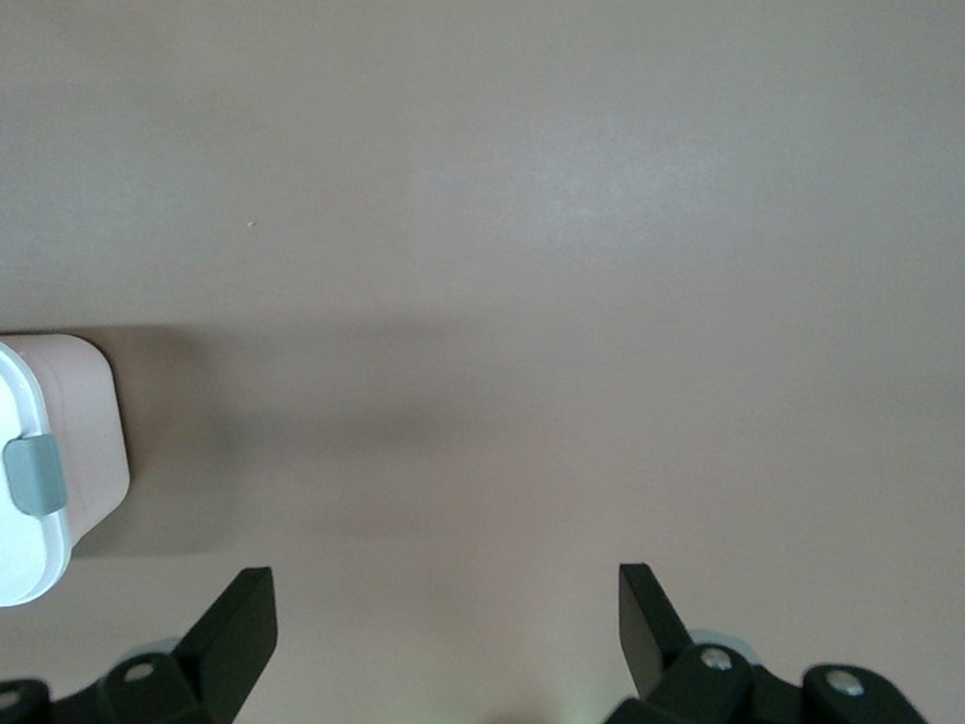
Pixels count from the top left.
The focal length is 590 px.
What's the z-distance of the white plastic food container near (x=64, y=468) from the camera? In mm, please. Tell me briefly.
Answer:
Somewhere near 497 mm.
